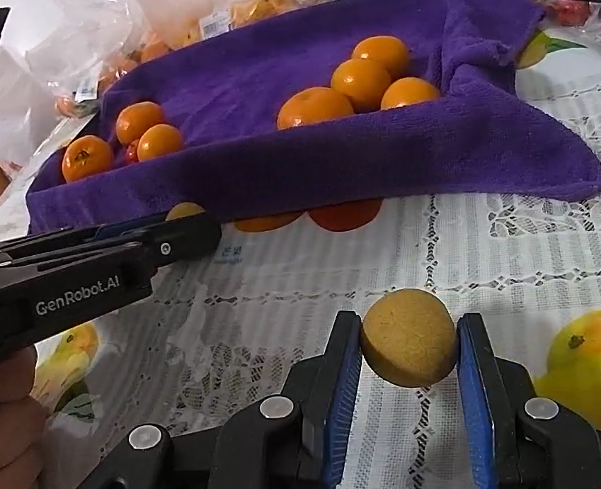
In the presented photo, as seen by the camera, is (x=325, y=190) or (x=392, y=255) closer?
(x=392, y=255)

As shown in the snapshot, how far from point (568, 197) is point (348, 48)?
0.750ft

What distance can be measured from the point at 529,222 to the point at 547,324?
4.7 centimetres

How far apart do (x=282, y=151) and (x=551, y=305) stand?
0.129 metres

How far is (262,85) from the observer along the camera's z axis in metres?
0.326

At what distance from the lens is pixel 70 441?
165 mm

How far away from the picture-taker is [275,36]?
355 millimetres

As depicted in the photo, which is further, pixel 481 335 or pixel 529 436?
pixel 481 335

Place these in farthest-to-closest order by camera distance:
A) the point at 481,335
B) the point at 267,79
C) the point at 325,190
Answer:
the point at 267,79, the point at 325,190, the point at 481,335

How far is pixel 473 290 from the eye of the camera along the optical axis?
0.145 meters

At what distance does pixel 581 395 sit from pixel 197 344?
146 mm

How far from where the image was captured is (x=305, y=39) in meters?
0.344

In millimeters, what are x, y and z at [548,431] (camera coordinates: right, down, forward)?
(42, 35, 64)

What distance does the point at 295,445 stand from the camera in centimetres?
7.8

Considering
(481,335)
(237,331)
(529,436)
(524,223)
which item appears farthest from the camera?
(237,331)

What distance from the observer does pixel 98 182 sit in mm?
252

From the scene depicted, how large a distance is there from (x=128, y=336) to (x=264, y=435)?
14.8 centimetres

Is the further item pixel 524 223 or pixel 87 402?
pixel 87 402

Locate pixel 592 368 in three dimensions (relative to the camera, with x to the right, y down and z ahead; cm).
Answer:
(8.5, 4.0, 10.7)

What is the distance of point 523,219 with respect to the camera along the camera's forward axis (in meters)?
0.155

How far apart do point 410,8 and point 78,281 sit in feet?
0.987

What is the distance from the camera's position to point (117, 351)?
19.8 centimetres

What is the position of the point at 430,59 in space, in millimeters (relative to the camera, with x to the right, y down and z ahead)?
(78, -118, 250)
